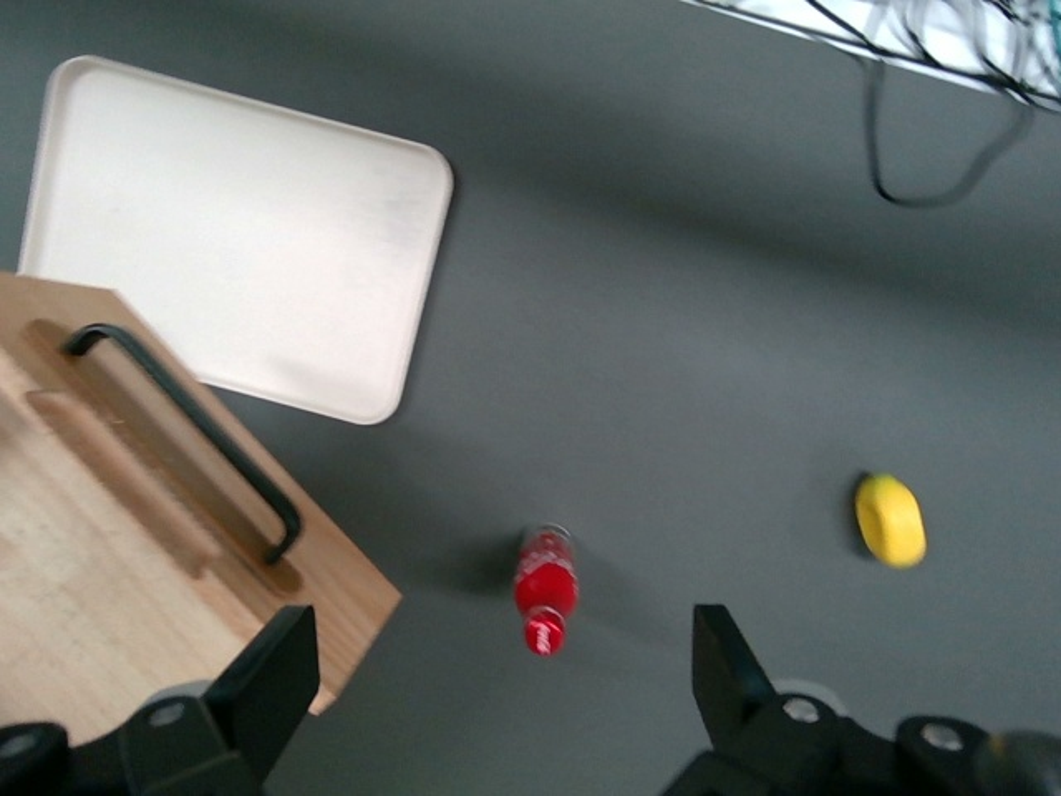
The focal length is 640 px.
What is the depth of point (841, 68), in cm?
58.2
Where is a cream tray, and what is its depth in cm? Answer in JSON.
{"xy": [242, 231], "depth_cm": 60.7}
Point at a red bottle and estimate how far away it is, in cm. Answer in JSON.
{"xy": [546, 587], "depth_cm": 50.3}
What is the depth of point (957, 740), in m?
0.09
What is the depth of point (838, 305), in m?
0.61
